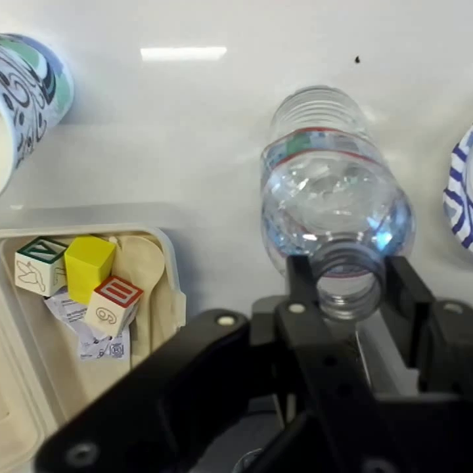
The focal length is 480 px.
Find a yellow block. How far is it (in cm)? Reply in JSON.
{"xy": [88, 257], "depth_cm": 34.8}
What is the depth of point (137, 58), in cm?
30.8
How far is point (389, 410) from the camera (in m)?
0.092
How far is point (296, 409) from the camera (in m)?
0.100
